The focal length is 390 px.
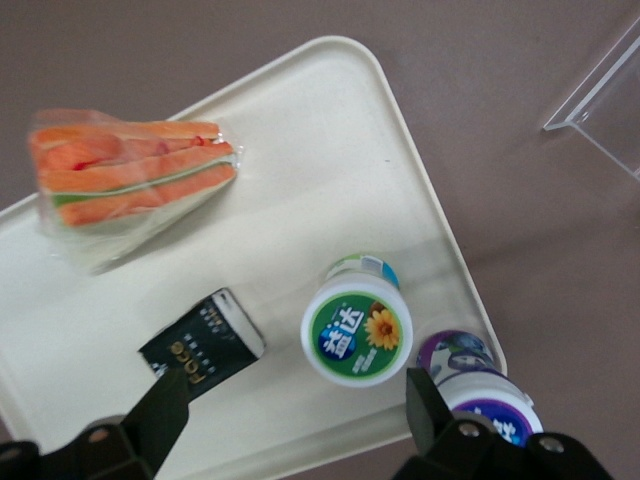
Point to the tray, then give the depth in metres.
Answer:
(300,171), 0.259 metres

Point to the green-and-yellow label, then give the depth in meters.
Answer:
[357,329], 0.184 meters

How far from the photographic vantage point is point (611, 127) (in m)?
0.233

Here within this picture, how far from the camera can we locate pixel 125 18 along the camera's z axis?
10.27 inches

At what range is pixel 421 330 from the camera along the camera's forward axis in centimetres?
26.5

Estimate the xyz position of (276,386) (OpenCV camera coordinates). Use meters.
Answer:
(-0.036, 0.108, 0.285)

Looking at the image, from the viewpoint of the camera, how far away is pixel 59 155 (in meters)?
0.175

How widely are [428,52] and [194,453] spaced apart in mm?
339

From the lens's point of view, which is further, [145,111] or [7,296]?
[7,296]

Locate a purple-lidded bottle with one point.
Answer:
(485, 406)

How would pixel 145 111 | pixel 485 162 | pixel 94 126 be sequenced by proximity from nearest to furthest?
pixel 94 126 < pixel 485 162 < pixel 145 111

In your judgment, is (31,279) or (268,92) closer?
(268,92)

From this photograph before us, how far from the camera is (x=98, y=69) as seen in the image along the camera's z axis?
10.58 inches

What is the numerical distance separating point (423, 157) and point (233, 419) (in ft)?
0.781

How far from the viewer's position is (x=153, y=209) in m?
0.199

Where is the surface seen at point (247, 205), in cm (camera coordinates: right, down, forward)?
(-5.3, -2.4, 26.8)

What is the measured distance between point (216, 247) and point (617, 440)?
306 millimetres

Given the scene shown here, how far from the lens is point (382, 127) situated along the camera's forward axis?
0.248 m

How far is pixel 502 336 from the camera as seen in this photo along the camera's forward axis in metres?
0.260

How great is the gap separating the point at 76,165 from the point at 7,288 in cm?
19.7
